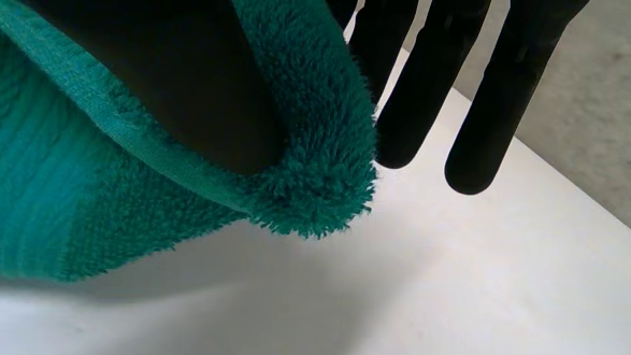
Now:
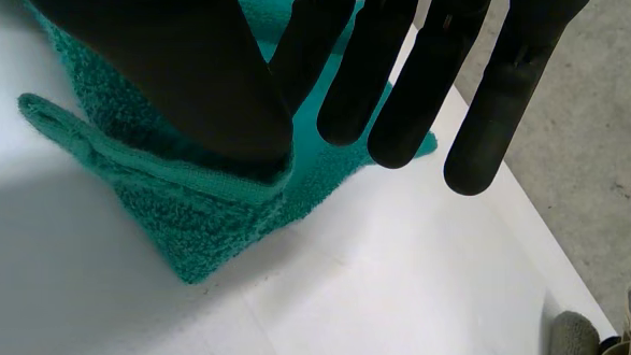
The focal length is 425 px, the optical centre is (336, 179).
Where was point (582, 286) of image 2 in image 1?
out of view
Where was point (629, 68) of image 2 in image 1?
out of view
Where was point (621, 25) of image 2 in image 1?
out of view
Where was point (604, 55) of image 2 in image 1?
out of view
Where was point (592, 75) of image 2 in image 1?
out of view
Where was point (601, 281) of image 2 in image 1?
out of view
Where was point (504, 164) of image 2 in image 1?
out of view
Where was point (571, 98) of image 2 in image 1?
out of view
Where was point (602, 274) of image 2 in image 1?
out of view
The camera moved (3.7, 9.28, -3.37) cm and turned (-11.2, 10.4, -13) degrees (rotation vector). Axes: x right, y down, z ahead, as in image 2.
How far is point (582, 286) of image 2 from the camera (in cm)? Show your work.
Same point in image 1: out of view, so can't triangulate
Estimated depth ~ 60.3 cm
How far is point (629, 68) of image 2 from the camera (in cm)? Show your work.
Same point in image 1: out of view, so can't triangulate
Estimated depth ~ 53.7 cm
